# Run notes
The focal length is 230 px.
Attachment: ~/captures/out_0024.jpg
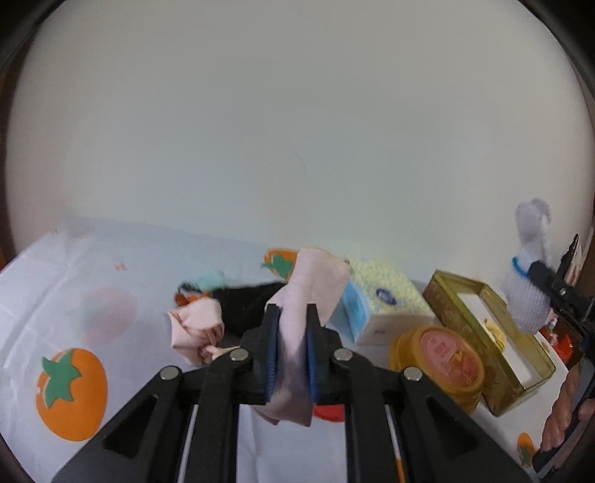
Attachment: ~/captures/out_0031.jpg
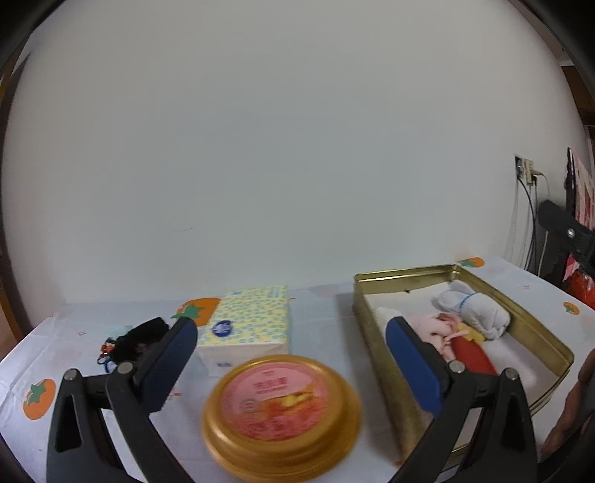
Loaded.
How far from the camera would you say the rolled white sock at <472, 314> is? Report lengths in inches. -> about 8in
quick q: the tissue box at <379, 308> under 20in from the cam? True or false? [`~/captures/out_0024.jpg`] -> true
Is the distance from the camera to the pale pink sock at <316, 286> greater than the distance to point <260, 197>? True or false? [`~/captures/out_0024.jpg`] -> false
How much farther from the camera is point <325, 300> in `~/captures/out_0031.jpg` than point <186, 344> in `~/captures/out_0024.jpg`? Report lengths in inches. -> 8in
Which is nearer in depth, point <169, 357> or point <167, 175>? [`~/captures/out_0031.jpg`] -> point <169, 357>
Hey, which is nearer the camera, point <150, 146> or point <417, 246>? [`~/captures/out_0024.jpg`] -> point <150, 146>
